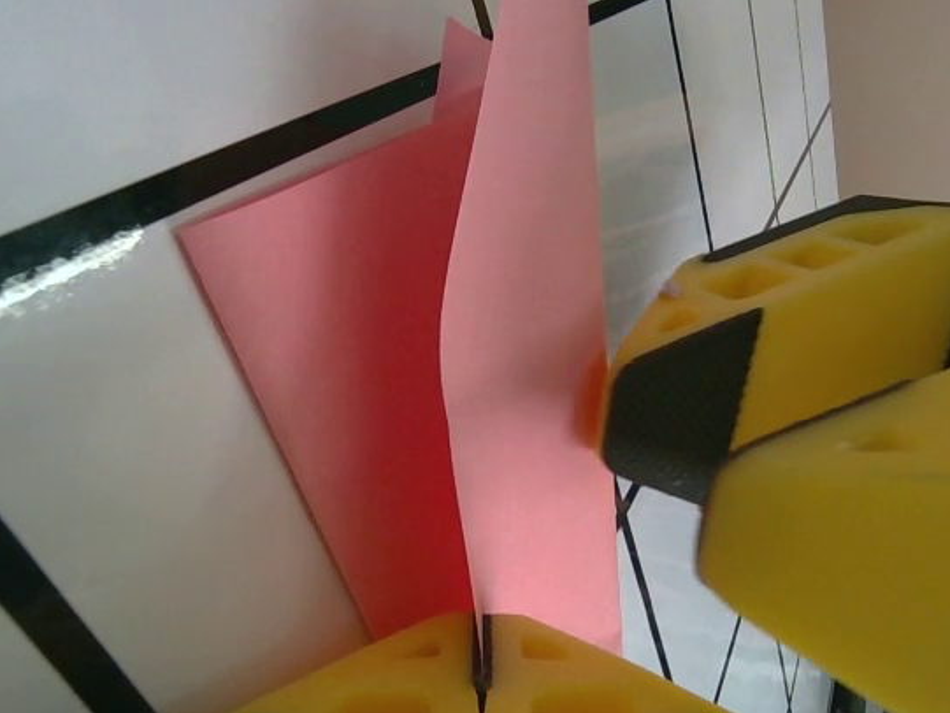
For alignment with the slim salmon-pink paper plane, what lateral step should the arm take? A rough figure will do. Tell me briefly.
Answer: Approximately 11 millimeters to the left.
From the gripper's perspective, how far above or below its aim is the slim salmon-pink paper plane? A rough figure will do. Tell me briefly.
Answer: Just 41 millimeters up.
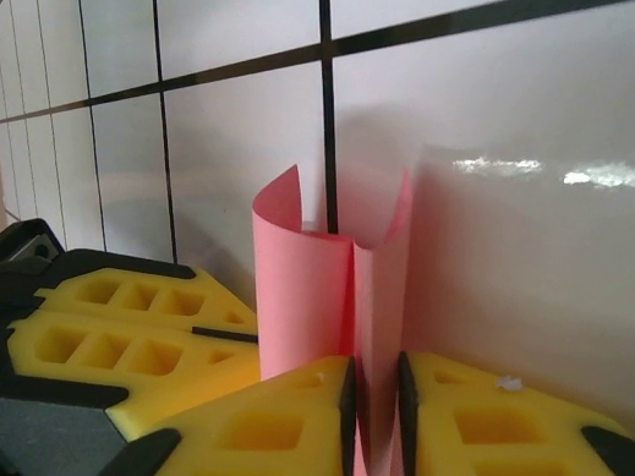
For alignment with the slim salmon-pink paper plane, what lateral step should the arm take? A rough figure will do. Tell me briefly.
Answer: Approximately 9 millimeters to the left.
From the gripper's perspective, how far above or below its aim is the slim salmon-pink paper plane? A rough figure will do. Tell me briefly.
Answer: Just 17 millimeters up.
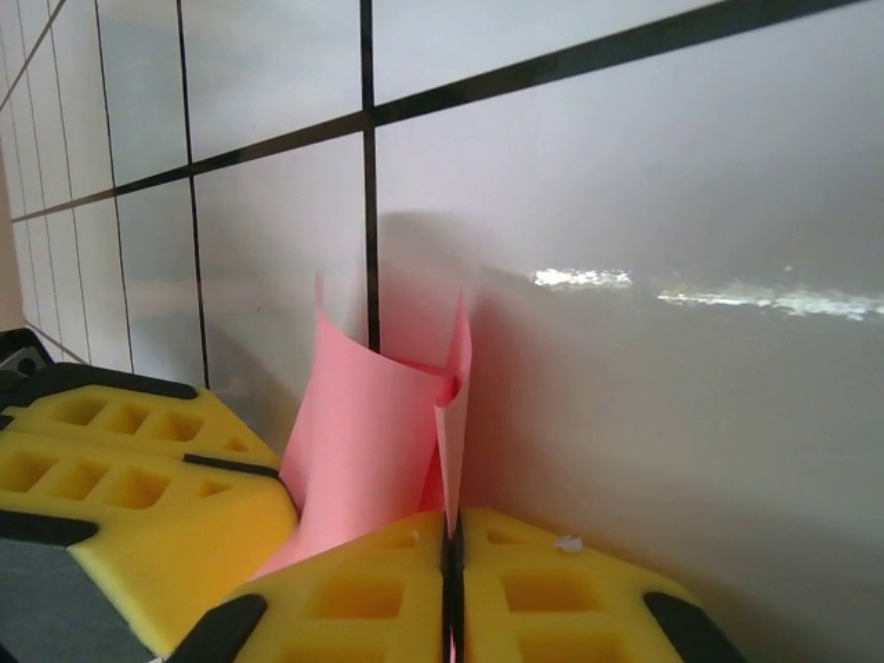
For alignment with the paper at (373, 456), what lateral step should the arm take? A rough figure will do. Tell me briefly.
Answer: Approximately 14 millimeters to the left.
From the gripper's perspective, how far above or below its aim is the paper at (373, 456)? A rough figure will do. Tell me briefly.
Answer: Just 10 millimeters up.
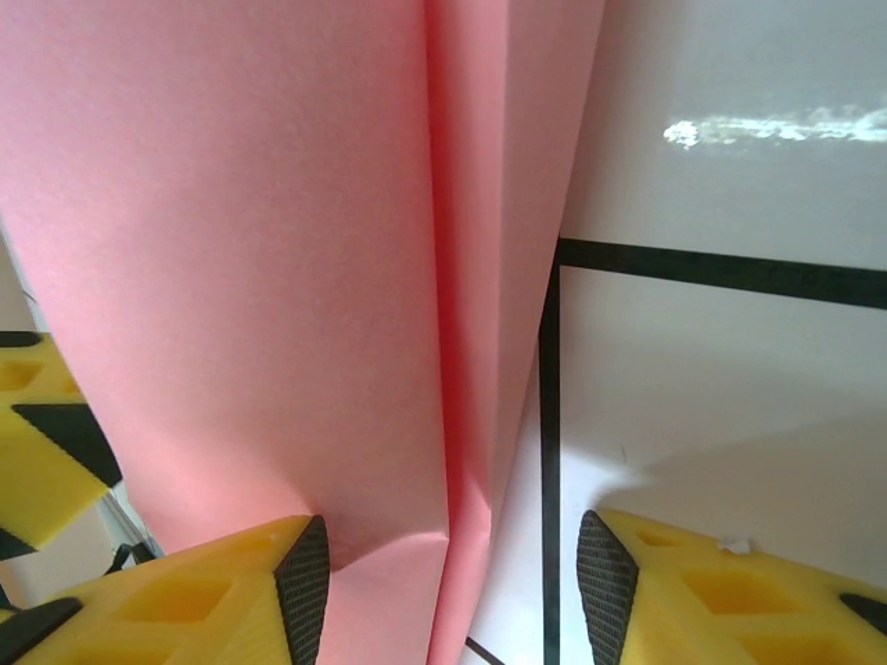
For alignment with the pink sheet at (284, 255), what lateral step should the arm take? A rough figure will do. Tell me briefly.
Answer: Approximately 22 millimeters to the left.
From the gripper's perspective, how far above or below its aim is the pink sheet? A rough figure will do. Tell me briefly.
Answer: Just 51 millimeters up.
